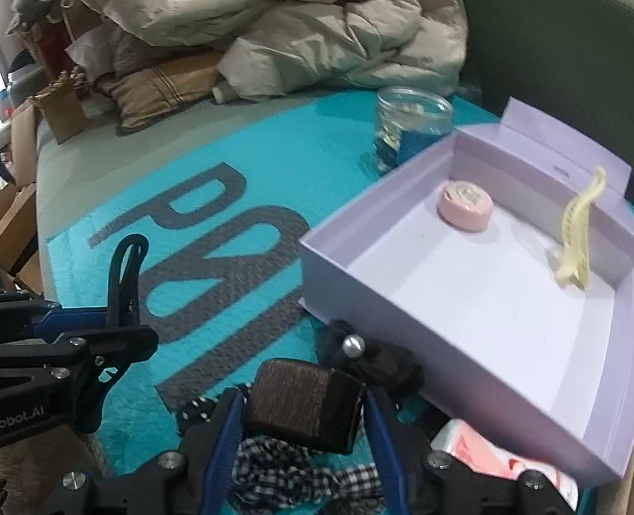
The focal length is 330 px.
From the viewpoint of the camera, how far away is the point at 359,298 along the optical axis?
175 mm

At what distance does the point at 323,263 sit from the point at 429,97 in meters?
0.253

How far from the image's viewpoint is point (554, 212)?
265 millimetres

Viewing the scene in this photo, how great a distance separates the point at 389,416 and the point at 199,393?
0.128 m

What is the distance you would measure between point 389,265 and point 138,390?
194mm

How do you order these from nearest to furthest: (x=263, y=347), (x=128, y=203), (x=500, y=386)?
(x=500, y=386) → (x=263, y=347) → (x=128, y=203)

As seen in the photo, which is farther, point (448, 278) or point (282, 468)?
point (448, 278)

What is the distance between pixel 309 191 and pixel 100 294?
0.208 m

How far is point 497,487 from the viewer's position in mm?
60

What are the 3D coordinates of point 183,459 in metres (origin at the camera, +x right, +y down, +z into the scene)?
(-0.033, 0.050, 0.067)

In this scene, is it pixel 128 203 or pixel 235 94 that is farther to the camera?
pixel 235 94

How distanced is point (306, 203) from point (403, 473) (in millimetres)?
259

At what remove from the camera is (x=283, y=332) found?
210 millimetres

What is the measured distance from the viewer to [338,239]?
0.216m

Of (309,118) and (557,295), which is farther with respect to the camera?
(309,118)

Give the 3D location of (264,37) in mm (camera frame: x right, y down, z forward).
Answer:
(-79, -365, 454)

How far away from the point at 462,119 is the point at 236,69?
0.363 metres

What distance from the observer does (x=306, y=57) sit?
453 mm

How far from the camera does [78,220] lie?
0.972ft

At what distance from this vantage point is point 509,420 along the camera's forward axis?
0.428 feet

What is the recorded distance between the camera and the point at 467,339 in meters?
0.205

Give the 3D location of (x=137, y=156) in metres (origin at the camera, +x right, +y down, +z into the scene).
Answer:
(-0.234, -0.142, 0.383)

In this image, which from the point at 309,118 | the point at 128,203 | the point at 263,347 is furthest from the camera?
the point at 309,118
